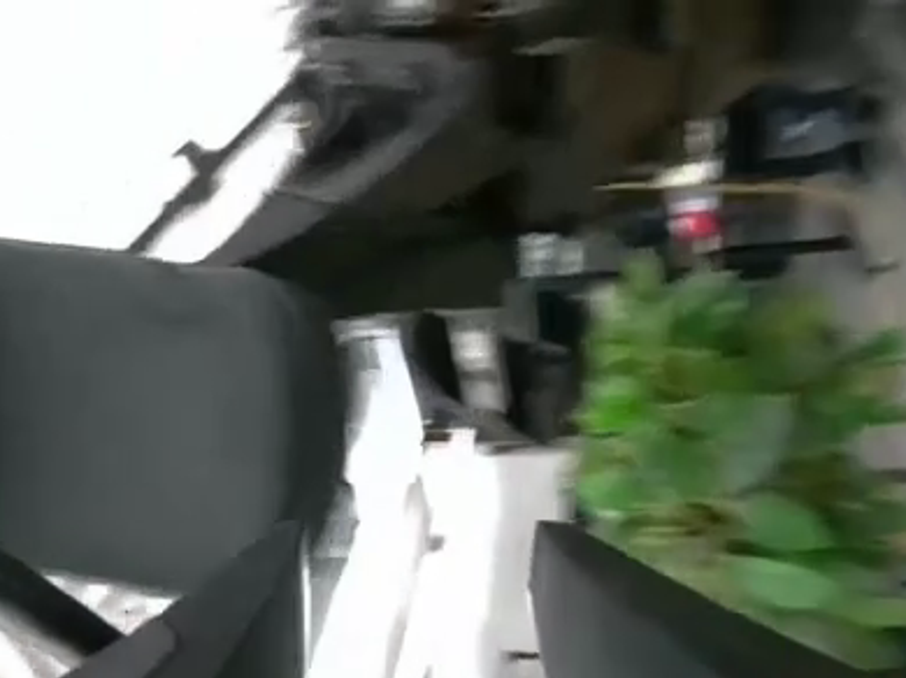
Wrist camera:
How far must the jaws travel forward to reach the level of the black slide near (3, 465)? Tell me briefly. 5 cm or so.
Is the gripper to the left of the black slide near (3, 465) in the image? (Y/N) N
